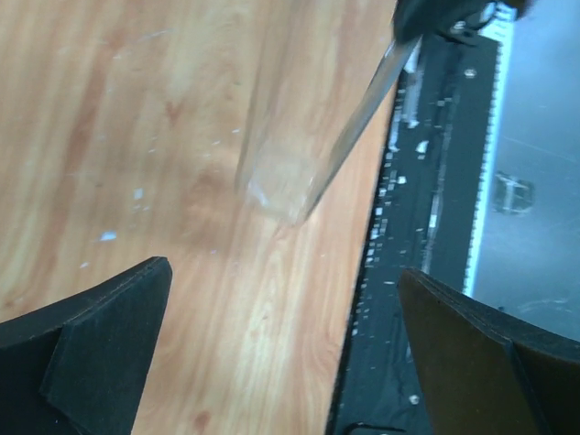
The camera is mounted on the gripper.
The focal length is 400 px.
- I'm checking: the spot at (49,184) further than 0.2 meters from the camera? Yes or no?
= yes
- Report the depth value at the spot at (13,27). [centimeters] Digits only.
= 30.4
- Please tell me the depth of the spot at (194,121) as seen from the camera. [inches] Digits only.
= 13.6
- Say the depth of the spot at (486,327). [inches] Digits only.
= 3.5
